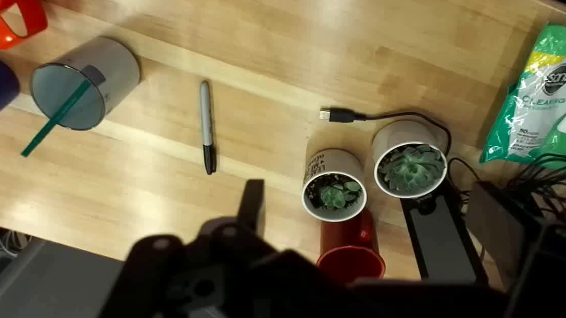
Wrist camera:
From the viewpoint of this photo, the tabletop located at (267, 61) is 16.8 inches away.
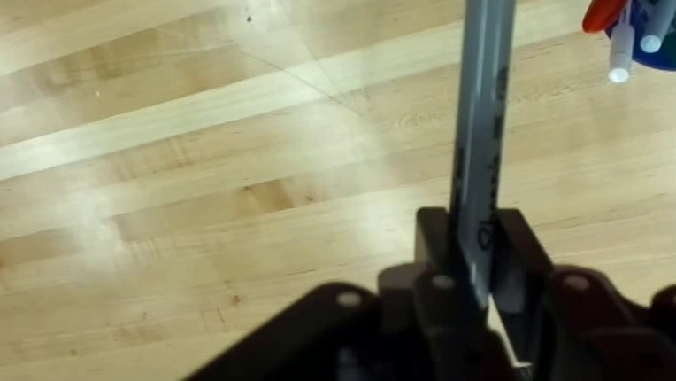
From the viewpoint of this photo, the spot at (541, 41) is 15.5 inches away.
